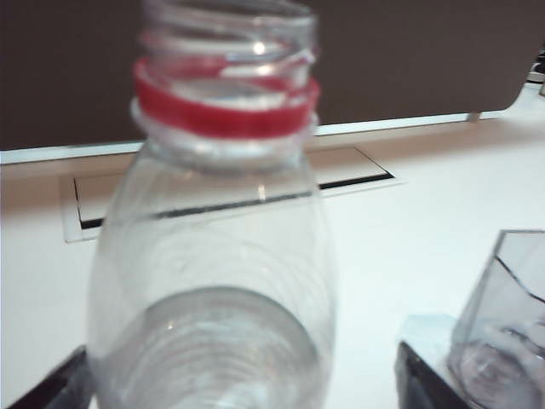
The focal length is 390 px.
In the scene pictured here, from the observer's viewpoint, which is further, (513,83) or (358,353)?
(513,83)

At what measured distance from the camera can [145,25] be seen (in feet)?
1.300

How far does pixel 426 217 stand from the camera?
0.441 m

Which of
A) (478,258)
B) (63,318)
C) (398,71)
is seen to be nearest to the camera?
(63,318)

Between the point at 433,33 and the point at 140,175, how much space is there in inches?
18.01

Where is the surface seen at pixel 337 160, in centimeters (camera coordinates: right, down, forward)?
(8.1, -6.3, 53.8)

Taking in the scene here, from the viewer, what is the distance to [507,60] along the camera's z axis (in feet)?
2.211

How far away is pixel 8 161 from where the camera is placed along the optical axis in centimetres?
42.6

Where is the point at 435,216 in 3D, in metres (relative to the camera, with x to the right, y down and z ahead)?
(0.179, 0.013, 0.446)

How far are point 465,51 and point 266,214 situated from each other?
1.485ft

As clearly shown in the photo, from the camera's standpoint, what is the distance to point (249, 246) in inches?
13.83

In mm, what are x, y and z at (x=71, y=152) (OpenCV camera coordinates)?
(-242, -62, 454)

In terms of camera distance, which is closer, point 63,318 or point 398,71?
point 63,318

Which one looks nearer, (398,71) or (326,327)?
(326,327)

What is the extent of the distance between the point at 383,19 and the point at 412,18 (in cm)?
4.9

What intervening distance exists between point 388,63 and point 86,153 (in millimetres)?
427

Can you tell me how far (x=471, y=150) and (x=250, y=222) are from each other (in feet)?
1.423

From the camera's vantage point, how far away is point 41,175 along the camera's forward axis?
41.7 centimetres

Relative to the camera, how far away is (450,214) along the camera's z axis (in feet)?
1.494

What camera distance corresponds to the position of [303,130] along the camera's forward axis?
55.2 centimetres

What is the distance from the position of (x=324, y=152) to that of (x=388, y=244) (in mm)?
206

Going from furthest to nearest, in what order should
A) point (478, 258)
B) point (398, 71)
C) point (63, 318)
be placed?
point (398, 71)
point (478, 258)
point (63, 318)

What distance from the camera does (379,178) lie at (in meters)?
0.509
